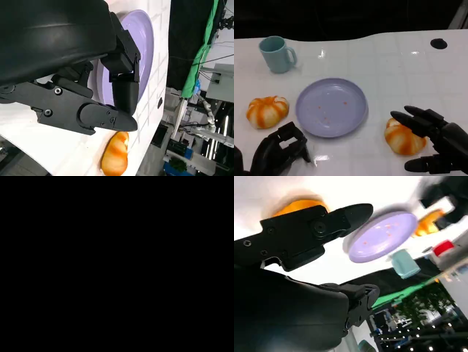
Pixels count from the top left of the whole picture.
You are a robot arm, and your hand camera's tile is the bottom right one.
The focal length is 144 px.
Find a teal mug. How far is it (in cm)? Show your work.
Pixel: (404, 264)
Edge pixels: (395, 271), (411, 258)
Span in pixels = sqrt((411 - 395)^2 + (271 - 258)^2) = 21 px
True span: about 8.4 cm
Distance from the camera = focal length * true span / span in pixels = 144 * 8.4 / 21 = 57.6 cm
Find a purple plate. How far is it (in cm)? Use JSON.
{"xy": [382, 236], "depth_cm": 39.7}
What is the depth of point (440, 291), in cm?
375.3
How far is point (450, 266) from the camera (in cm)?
172.7
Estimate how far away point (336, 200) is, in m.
0.228
